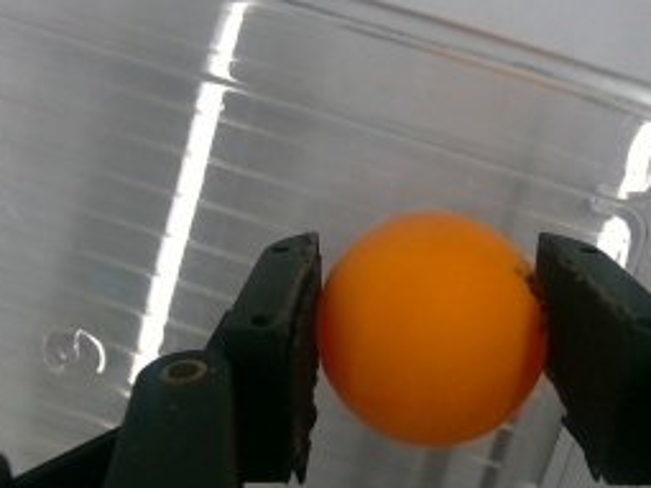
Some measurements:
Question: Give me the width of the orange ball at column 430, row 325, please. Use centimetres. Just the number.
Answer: 3

